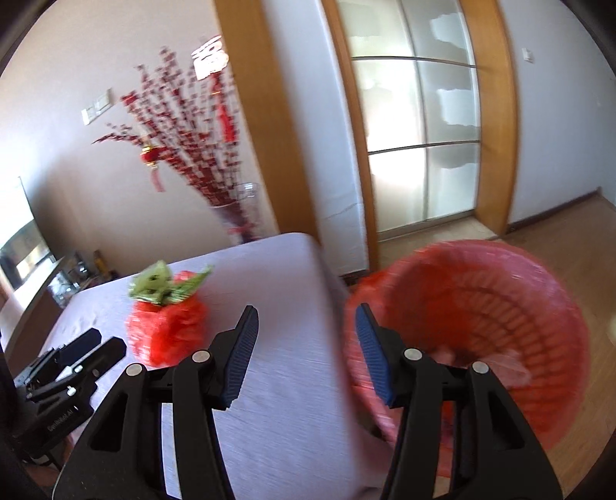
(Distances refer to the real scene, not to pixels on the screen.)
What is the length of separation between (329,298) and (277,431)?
0.169 m

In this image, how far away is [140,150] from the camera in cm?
71.3

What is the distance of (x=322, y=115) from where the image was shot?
0.761m

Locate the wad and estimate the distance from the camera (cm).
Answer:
(166, 326), 21.8 cm

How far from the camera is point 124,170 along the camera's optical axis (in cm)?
74.2

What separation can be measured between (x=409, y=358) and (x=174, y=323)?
0.788 feet

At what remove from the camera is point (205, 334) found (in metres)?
0.265

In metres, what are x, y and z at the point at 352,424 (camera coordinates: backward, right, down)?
(-0.154, 0.036, 0.143)

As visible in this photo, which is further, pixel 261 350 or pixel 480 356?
pixel 480 356

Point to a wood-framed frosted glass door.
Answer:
(420, 127)

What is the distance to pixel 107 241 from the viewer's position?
2.951ft

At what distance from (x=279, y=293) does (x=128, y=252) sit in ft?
3.579

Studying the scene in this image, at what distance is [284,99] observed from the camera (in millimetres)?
694

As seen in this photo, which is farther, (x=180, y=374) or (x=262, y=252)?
(x=262, y=252)

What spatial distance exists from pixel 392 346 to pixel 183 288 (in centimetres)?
24.3

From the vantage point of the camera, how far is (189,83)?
1.983ft

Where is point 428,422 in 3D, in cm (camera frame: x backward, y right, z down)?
(-4.5, 3.2, 4.6)

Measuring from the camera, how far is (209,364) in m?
0.071

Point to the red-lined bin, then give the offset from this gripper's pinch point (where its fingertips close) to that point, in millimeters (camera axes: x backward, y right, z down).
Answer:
[500,326], offset (-149, 314, 89)

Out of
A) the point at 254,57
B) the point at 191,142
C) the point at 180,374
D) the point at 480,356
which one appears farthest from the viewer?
the point at 254,57
